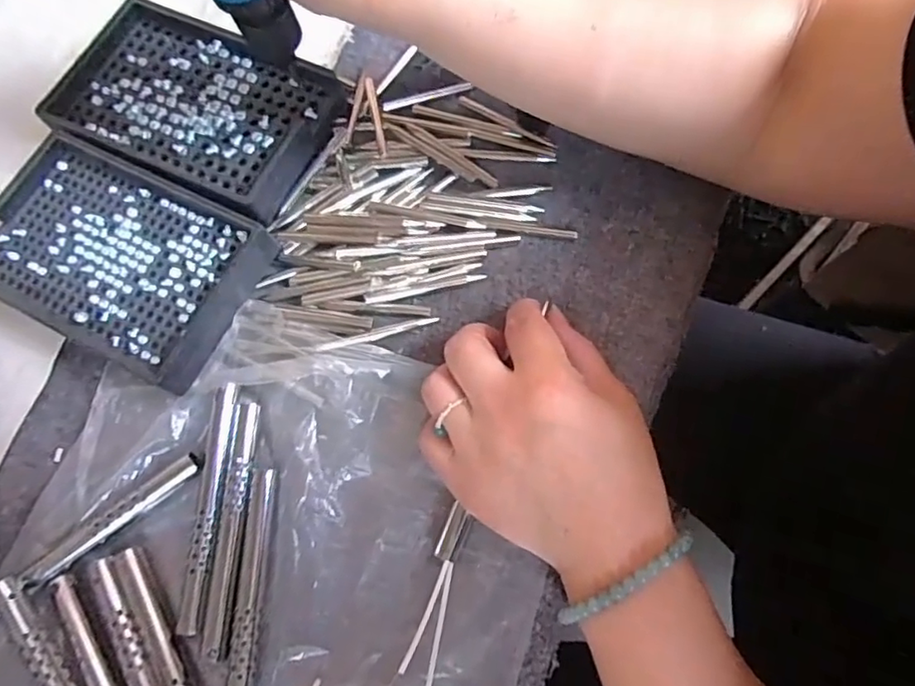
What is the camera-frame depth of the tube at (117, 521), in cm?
26.8
